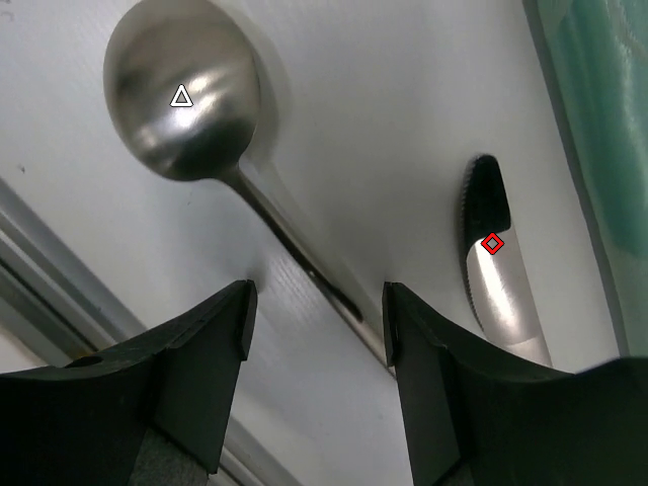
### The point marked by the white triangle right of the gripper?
no

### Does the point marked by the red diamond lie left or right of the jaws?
right

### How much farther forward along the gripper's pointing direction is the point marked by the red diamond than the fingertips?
1 centimeter

